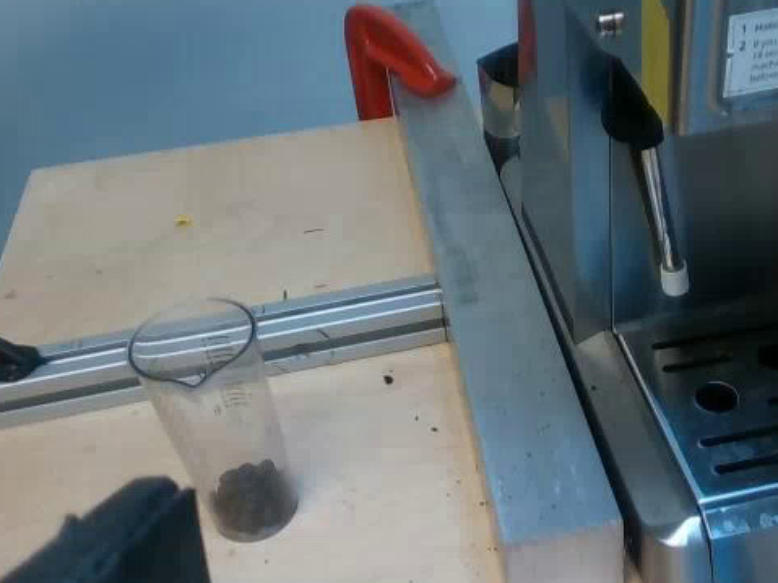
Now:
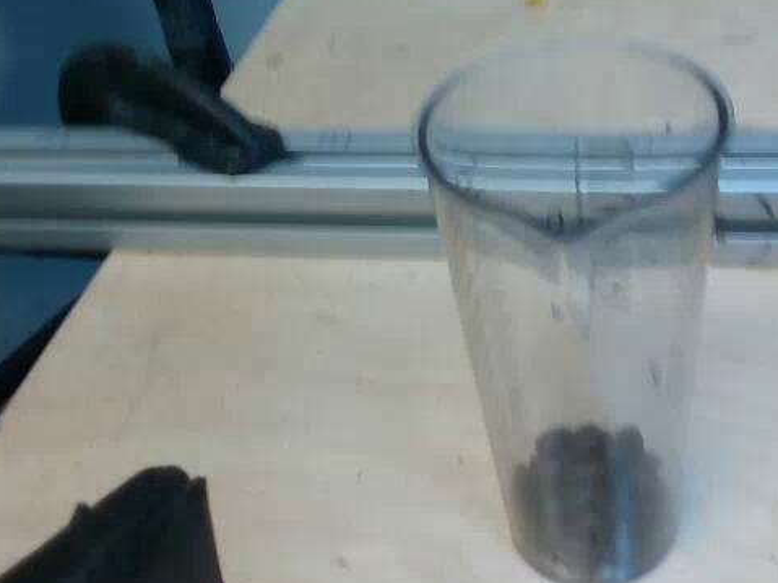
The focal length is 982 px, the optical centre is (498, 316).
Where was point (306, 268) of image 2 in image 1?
[69, 423]
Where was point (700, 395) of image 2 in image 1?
[306, 437]
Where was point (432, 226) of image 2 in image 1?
[140, 385]
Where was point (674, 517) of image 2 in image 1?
[295, 496]
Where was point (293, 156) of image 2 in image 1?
[47, 360]
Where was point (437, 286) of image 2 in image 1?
[150, 413]
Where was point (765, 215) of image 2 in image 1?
[325, 338]
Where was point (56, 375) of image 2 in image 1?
out of view
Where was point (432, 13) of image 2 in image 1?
[115, 242]
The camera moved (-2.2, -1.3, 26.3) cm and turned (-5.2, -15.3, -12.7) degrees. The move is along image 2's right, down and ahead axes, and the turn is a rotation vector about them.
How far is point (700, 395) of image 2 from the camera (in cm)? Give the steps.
In image 1: (306, 437)
Lens distortion: small
Without the rotation = (306, 437) rotated by (5.2, 15.3, 12.7) degrees = (558, 331)
Shift in x = 558 - 700 = -142 px
Pixels from centre = 558 - 498 = 60 px
Depth = (focal length × move right - pixels from centre × move ahead) / shift = (982 × (-2.2) - 60 × 26.3) / (-142) = (-2160.4 - 1578) / (-142) = -3738.4 / (-142) = 26.3 cm
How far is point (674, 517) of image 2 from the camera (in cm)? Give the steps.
In image 1: (295, 496)
Lens distortion: small
Without the rotation = (295, 496) rotated by (5.2, 15.3, 12.7) degrees = (535, 384)
Shift in x = 535 - 674 = -139 px
Pixels from centre = 535 - 498 = 37 px
Depth = (focal length × move right - pixels from centre × move ahead) / shift = (982 × (-2.2) - 37 × 26.3) / (-139) = (-2160.4 - 973.1) / (-139) = -3133.5 / (-139) = 22.5 cm
